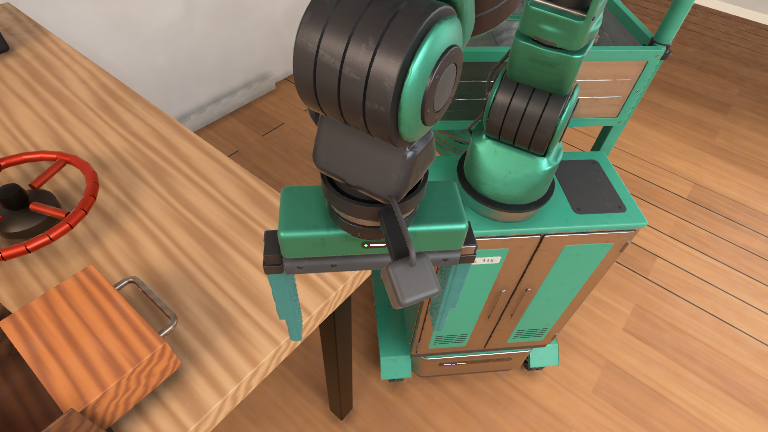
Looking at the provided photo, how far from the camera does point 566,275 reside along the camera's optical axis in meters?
0.930

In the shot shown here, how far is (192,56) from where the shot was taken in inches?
77.13

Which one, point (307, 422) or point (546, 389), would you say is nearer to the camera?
point (307, 422)

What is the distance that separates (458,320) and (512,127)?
1.733 feet

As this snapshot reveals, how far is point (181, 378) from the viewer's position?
0.604 m

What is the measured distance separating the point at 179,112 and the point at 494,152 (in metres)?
1.771

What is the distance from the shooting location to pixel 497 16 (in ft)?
0.822

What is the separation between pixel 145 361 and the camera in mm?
533

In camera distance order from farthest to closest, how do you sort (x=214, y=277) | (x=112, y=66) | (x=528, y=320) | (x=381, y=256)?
(x=112, y=66) > (x=528, y=320) > (x=214, y=277) > (x=381, y=256)

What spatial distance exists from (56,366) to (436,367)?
95.9 cm

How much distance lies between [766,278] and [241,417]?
1.976 metres

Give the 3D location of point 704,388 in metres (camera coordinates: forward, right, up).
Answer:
(1.413, 1.025, -0.552)

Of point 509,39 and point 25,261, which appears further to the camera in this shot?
point 509,39

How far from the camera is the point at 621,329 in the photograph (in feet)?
5.043

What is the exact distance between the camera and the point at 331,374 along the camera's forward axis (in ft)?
3.499

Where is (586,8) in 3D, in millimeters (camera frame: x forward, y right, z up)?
(539, 247, 253)

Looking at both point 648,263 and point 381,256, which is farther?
point 648,263

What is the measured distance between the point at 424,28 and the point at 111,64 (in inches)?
75.81

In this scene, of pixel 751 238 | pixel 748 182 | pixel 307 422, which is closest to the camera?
pixel 307 422

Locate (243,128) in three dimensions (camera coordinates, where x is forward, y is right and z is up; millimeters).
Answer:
(2159, -687, 428)

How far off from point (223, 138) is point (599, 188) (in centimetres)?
174.1

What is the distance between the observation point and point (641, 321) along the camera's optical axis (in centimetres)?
156.2

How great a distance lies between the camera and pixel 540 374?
1416 millimetres
